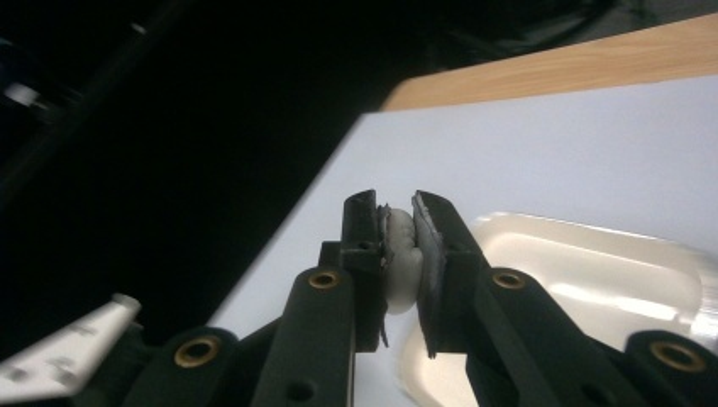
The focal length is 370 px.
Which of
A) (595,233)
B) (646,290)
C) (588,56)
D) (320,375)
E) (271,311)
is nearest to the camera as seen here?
(320,375)

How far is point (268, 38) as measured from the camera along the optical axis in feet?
3.263

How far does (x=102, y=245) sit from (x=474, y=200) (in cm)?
89.1

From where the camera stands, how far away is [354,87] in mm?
1148

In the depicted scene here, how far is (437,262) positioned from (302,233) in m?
0.449

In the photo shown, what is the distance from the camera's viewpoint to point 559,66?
0.396m

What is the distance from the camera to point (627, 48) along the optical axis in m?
0.348

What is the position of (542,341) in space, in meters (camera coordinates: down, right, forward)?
(0.020, 0.027, 0.054)

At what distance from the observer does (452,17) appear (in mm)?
1353

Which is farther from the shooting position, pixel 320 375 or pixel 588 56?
pixel 588 56

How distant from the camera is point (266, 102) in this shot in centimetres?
100.4

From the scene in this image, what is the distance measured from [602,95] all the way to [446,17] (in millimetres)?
1209

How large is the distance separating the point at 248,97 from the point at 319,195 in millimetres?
559

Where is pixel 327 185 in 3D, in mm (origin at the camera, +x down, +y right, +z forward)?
(-26, -46, 553)

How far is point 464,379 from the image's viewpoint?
24.2 cm

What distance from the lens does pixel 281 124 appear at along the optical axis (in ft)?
3.376

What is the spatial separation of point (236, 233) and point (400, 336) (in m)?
0.791

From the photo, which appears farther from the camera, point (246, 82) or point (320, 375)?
point (246, 82)

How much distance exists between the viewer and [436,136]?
0.439 metres

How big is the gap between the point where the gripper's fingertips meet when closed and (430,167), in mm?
308

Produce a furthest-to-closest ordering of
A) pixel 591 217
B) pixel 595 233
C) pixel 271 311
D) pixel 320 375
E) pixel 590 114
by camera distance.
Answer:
pixel 271 311, pixel 590 114, pixel 591 217, pixel 595 233, pixel 320 375

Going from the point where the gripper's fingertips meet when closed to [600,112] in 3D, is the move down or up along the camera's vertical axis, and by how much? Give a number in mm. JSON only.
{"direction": "up", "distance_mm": 80}

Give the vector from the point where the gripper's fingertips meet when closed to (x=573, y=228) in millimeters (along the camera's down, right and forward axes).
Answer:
(10, 131, 126)

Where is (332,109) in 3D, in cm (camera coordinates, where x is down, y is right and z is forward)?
(-28.2, -7.7, 110.8)

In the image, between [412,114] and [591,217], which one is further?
[412,114]

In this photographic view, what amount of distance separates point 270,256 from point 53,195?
2.056ft

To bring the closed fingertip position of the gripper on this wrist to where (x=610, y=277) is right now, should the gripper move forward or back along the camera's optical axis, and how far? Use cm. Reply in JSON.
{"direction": "forward", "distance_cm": 10.8}
